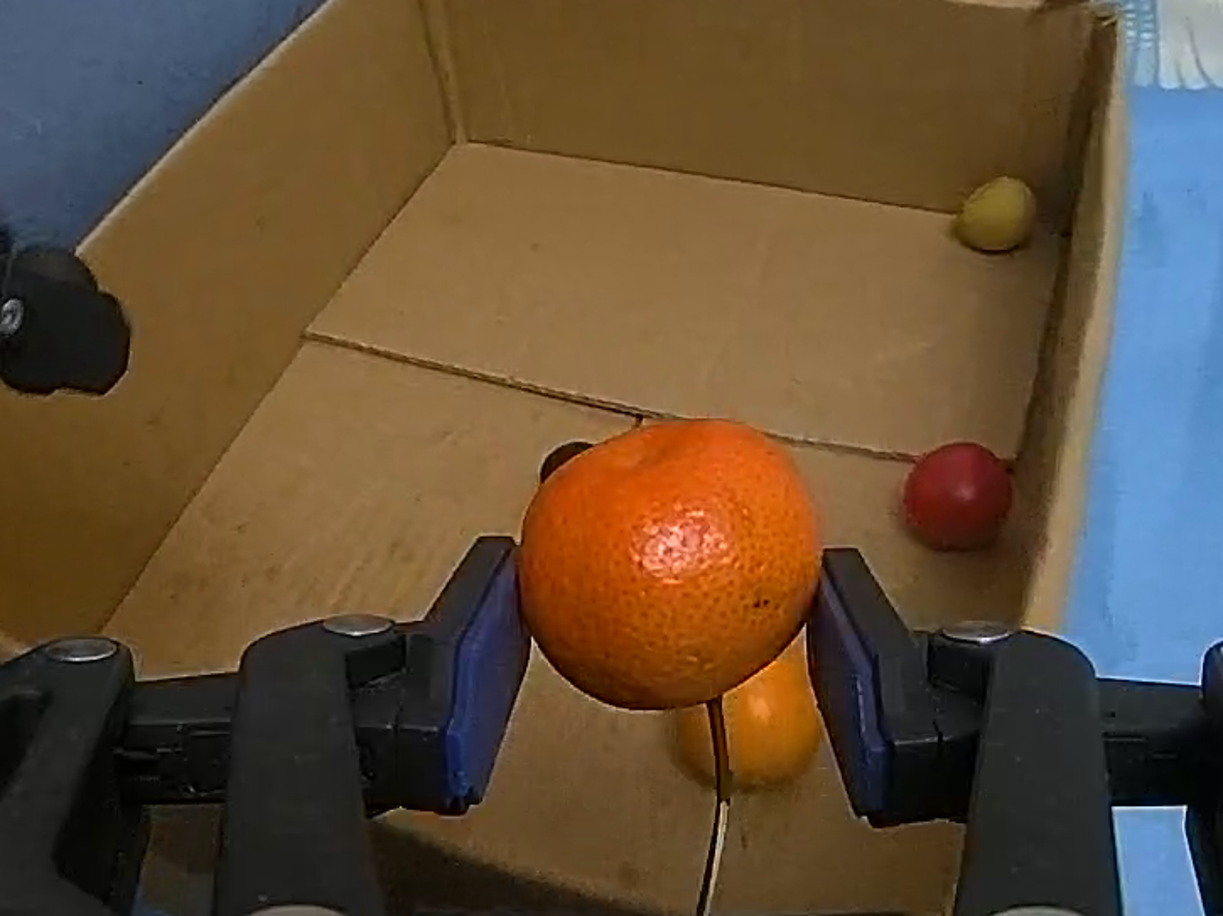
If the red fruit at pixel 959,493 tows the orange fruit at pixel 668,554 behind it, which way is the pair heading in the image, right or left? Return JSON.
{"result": "right"}
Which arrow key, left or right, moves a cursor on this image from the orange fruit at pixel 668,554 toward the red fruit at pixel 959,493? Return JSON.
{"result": "right"}
